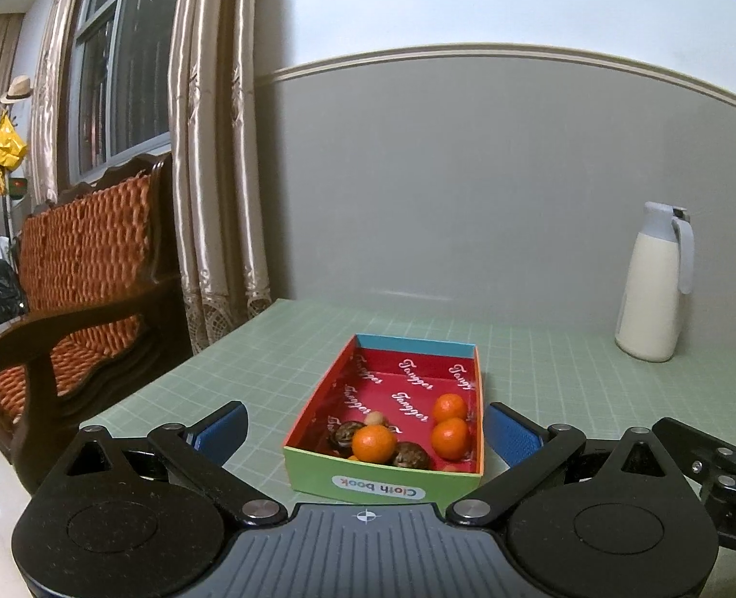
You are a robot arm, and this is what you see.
From the viewpoint of this photo, the point at (664, 397) is 39.8 centimetres away.
The point at (491, 180) lies at roughly 65.7 centimetres from the camera.
The nearer to the camera, of the table seen at (280, 357) and the shallow cardboard box seen at (381, 484), is the shallow cardboard box.
The point at (320, 301) sits deeper in the scene than the point at (517, 270), by 20.2 centimetres.
Looking through the camera, the point at (136, 270) is about 83.3 centimetres away.
distance from the shallow cardboard box seen at (381, 484) to the table seen at (280, 357) is roughly 34.7 centimetres
